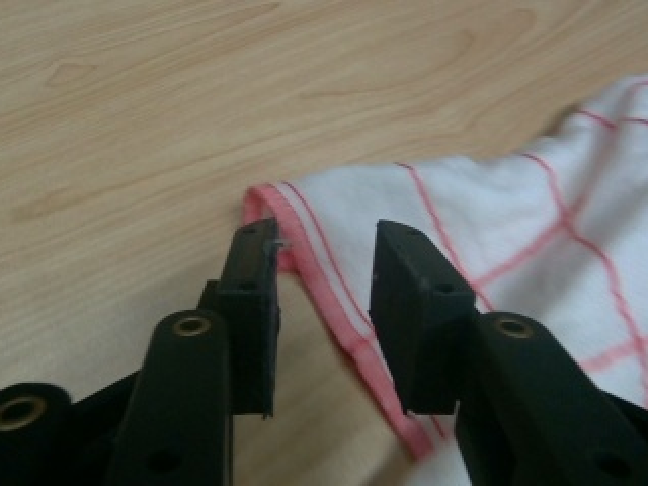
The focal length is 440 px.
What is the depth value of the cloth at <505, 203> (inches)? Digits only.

6.4

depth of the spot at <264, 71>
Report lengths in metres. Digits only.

0.189

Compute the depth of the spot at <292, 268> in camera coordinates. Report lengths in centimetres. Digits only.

14.7

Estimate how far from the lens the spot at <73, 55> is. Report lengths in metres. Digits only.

0.178

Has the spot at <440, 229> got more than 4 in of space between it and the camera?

Yes.

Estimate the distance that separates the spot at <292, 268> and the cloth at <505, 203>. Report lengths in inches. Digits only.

3.1

